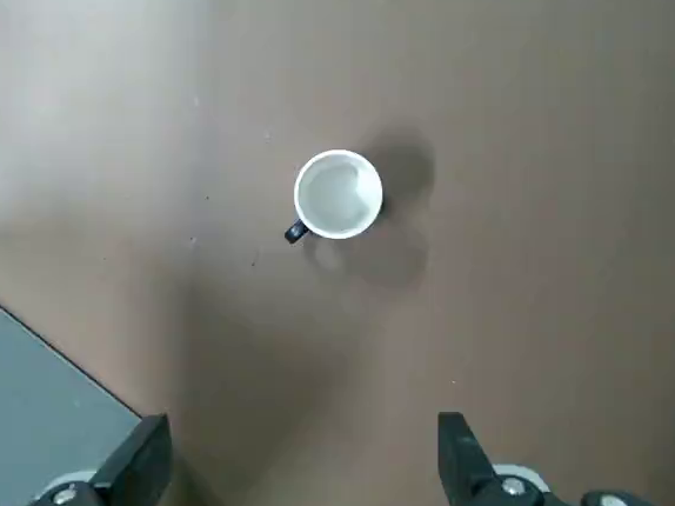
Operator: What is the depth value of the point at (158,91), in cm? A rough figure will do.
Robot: 56 cm
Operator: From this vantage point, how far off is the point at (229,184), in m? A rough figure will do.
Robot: 0.57 m
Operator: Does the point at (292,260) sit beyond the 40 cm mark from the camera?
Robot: Yes
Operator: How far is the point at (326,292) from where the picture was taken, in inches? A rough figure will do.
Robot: 23 in
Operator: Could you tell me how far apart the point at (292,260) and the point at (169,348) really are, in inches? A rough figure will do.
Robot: 8 in
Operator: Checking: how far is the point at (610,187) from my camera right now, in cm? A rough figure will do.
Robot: 58 cm
